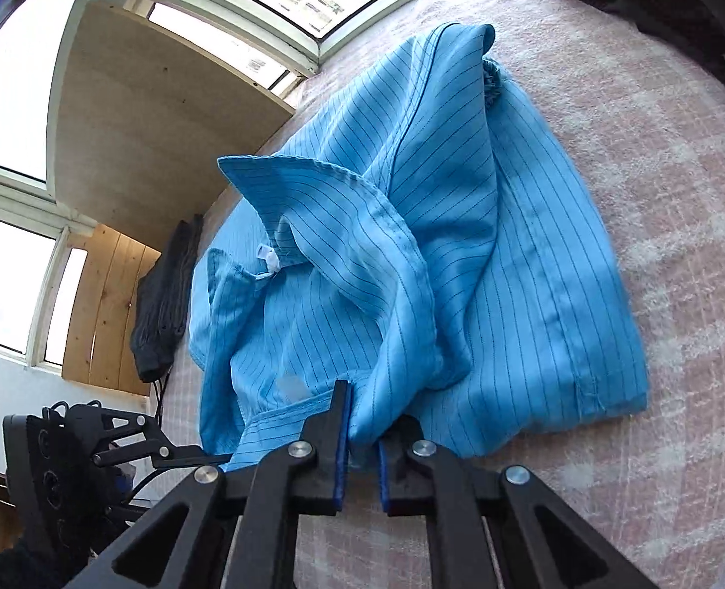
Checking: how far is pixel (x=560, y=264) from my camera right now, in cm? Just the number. 8.8
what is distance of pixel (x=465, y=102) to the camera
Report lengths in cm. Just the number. 9.8
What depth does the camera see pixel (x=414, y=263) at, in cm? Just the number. 9.1
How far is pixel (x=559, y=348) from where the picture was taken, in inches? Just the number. 3.2
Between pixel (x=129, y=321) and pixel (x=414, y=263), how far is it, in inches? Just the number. 30.7
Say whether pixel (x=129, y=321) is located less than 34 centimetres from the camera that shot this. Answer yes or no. no
